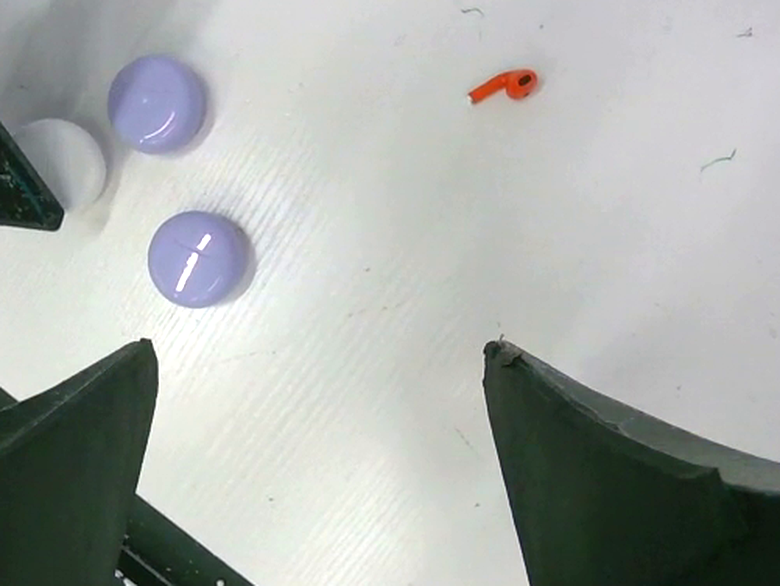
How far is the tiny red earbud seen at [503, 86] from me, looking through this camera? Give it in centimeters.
Its depth is about 29.1 cm.
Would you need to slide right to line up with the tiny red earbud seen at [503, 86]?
Yes
